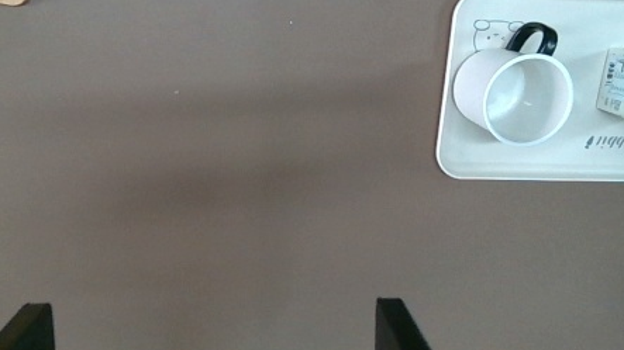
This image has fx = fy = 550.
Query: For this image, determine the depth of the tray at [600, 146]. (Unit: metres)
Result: 0.649 metres.
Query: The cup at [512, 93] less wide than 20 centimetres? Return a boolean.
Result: True
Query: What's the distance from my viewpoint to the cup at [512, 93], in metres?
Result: 0.625 metres.
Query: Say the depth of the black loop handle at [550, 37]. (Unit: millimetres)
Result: 552 millimetres.
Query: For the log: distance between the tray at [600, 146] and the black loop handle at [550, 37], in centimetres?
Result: 19.2 centimetres.
